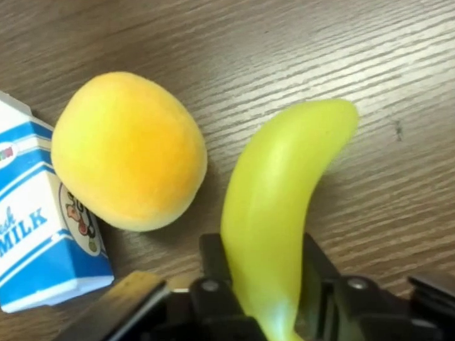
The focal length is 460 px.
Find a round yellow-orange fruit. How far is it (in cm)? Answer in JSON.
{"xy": [129, 150], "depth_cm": 17.4}
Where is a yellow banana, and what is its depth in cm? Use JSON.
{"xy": [271, 185], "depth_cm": 16.0}
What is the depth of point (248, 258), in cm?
16.1
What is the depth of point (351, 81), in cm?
21.7
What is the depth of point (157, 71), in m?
0.241
